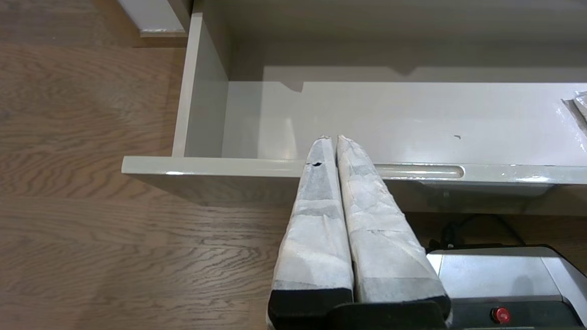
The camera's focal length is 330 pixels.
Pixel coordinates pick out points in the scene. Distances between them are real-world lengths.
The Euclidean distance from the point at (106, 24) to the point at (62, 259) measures 78 cm.
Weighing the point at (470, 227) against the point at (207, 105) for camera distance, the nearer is the point at (207, 105).
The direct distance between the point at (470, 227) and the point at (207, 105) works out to 77 cm.
